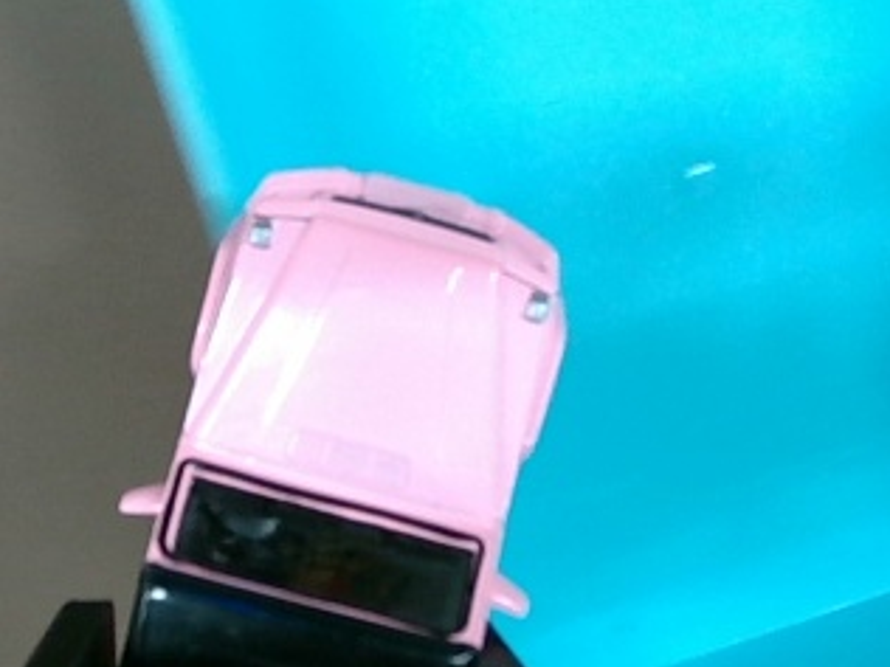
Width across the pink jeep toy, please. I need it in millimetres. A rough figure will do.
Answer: ~47 millimetres
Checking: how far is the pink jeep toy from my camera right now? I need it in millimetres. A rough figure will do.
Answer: ~147 millimetres
